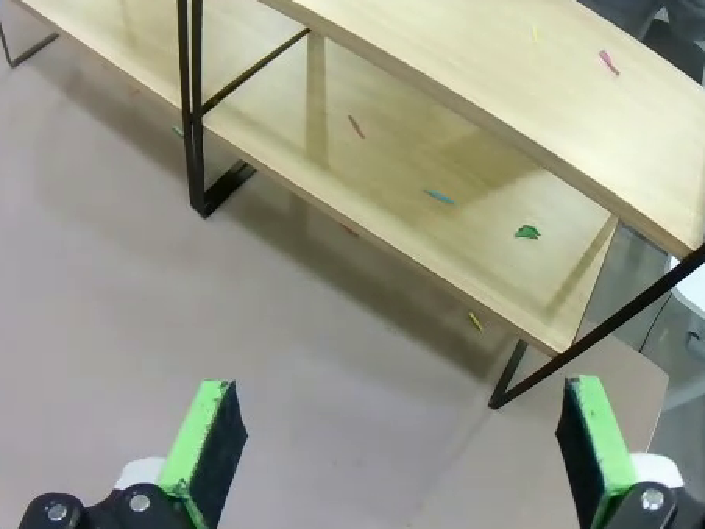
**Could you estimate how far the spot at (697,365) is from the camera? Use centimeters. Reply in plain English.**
The range from the camera to the spot at (697,365) is 148.1 centimeters.

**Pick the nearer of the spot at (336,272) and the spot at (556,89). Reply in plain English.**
In the comparison between the spot at (336,272) and the spot at (556,89), the closer to the camera is the spot at (556,89).

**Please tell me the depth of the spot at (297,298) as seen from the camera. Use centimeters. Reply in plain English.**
The distance from the camera to the spot at (297,298) is 61.9 centimeters.

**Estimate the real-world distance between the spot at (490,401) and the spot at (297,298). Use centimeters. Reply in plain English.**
A string stretched from the spot at (490,401) to the spot at (297,298) would measure 24.1 centimeters.

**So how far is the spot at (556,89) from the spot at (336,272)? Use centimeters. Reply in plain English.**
The estimated distance from the spot at (336,272) to the spot at (556,89) is 35.5 centimeters.

